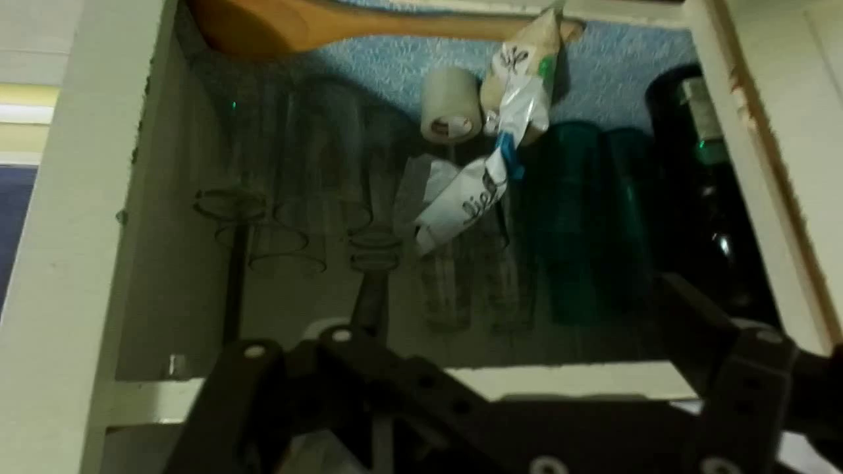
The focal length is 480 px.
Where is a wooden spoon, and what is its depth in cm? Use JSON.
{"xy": [381, 27], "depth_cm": 38.7}
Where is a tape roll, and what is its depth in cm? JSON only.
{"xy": [451, 105], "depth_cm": 43.7}
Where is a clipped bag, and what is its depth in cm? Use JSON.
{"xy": [516, 80], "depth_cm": 39.9}
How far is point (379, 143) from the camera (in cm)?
49.4
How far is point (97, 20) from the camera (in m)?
0.295
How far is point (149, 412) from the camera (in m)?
0.244
